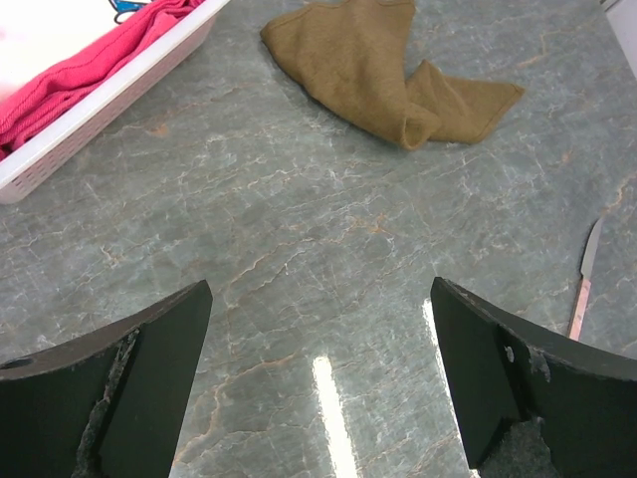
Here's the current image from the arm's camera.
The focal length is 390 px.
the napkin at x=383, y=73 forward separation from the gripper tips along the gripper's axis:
340 mm
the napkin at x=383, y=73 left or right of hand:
right
